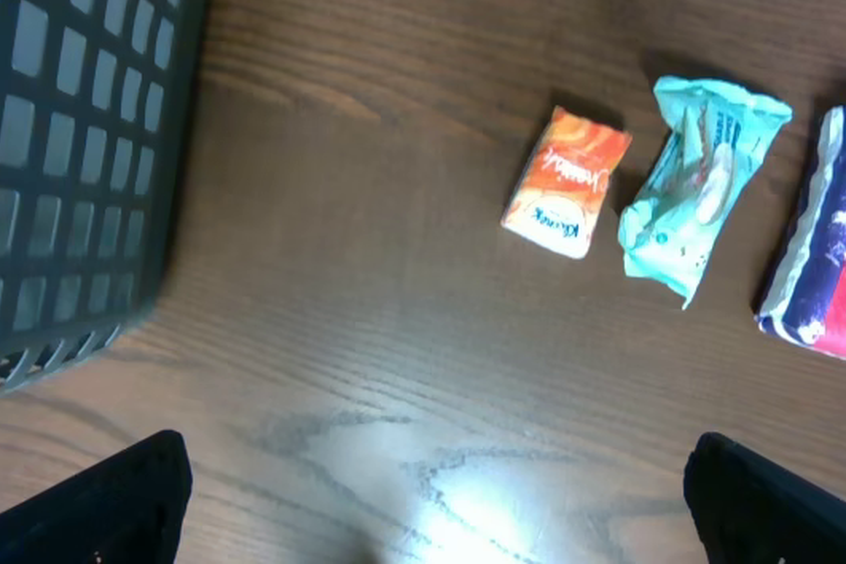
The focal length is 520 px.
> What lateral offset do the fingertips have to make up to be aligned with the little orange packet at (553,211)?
Right: 6.5 centimeters.
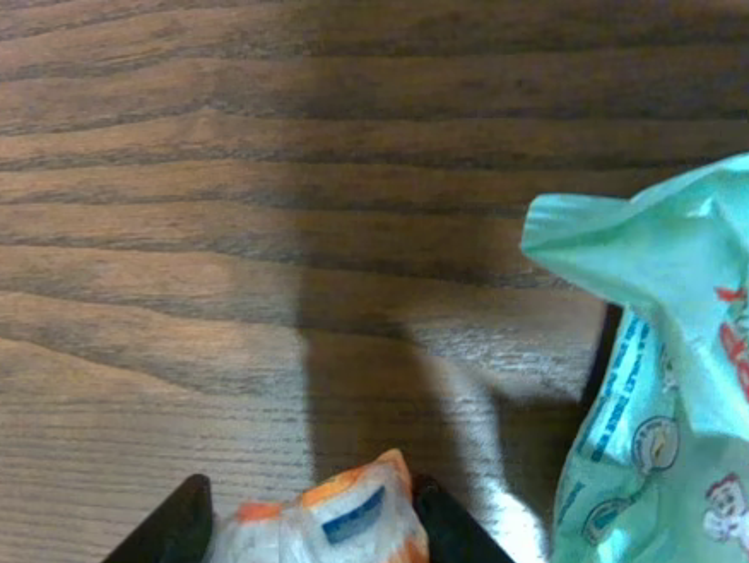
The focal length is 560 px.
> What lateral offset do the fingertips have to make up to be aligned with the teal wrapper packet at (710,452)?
Right: 6.6 centimeters.
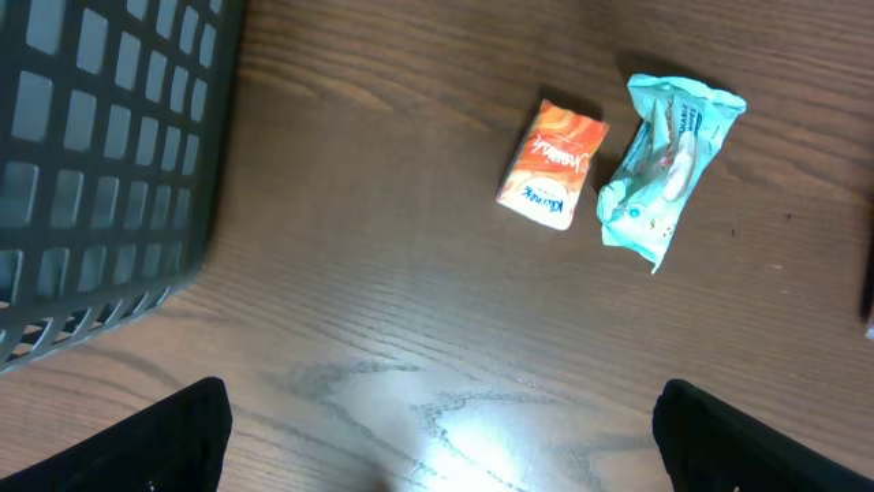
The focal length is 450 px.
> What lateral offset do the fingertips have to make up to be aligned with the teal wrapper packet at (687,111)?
Right: 15.2 centimeters.
